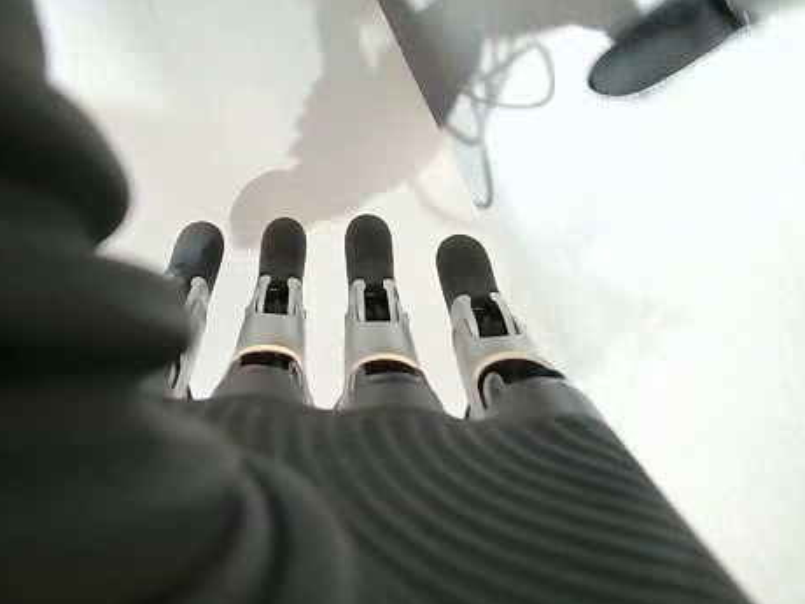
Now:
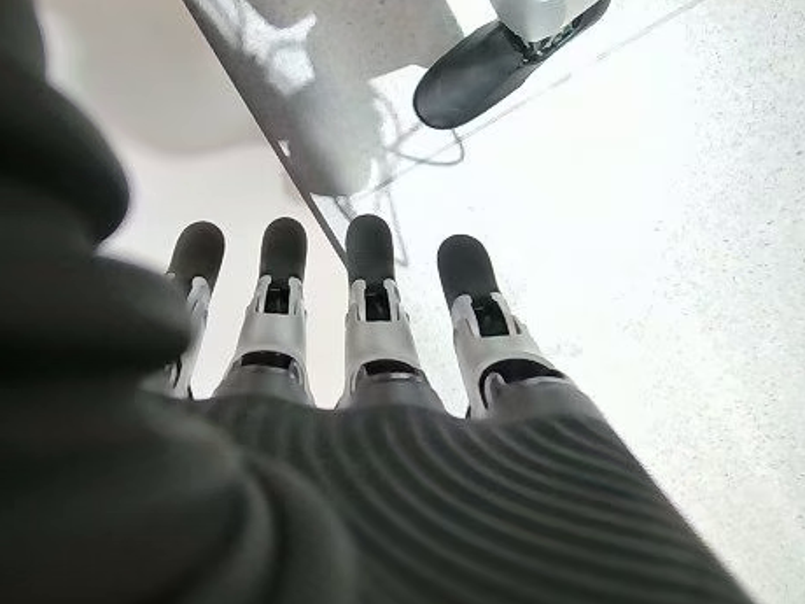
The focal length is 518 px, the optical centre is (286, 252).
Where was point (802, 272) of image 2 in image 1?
out of view
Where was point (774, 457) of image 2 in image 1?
out of view
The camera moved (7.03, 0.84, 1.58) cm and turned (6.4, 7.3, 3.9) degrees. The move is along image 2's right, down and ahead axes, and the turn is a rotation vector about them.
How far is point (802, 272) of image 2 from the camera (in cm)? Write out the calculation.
Same point in image 1: out of view, so can't triangulate
Depth: about 44.8 cm
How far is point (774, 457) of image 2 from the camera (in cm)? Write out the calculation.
Same point in image 1: out of view, so can't triangulate
Depth: about 48.5 cm
